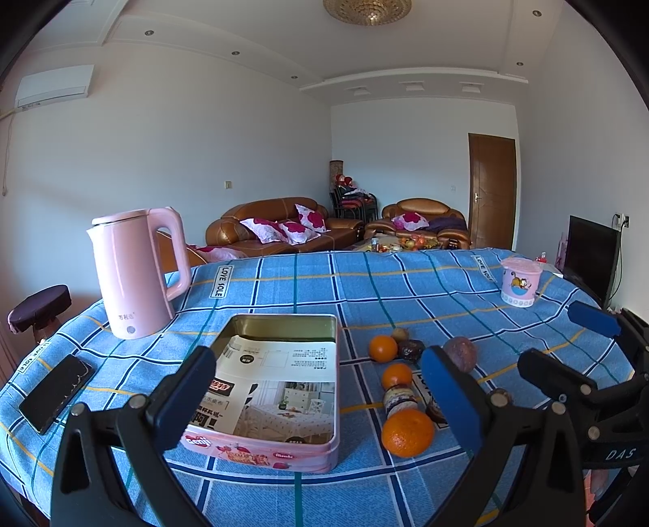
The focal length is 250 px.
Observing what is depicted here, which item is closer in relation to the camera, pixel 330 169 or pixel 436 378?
pixel 436 378

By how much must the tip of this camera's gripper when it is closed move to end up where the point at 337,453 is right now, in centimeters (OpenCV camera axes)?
(1.6, 10.3, 2.8)

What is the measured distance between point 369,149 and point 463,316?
4.39 metres

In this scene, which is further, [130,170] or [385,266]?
[130,170]

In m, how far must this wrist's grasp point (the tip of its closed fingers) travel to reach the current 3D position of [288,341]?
0.22

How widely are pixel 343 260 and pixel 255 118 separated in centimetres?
309.6

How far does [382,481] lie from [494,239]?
4520mm

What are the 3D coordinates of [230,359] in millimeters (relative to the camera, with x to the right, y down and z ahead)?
(-114, 108, 298)

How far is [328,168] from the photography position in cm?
431.0

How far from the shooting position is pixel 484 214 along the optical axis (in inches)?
134.28

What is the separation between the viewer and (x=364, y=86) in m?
3.08

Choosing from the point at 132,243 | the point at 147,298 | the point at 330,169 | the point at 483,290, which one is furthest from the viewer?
the point at 330,169

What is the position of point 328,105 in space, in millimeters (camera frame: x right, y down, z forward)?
(216, -3315, 3960)

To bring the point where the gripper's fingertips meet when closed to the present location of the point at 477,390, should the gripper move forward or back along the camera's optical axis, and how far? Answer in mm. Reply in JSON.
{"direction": "back", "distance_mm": 63}

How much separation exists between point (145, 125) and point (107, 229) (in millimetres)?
2245

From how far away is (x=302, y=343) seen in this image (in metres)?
0.34

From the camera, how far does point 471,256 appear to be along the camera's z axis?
54.5cm

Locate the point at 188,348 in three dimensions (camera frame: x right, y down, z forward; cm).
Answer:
(-18.8, 10.5, 31.9)

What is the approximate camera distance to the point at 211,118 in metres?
2.16

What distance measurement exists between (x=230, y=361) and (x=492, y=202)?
449.4 cm

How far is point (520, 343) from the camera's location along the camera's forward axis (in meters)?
0.27

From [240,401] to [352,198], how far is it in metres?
4.02

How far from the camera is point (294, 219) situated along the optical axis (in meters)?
3.16

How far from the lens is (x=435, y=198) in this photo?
370.9cm

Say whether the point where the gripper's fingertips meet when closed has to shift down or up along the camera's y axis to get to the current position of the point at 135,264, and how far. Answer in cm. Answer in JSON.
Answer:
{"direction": "up", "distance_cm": 5.6}

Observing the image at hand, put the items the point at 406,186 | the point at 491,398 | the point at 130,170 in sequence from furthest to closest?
the point at 406,186 → the point at 130,170 → the point at 491,398

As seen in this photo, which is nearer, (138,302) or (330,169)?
(138,302)
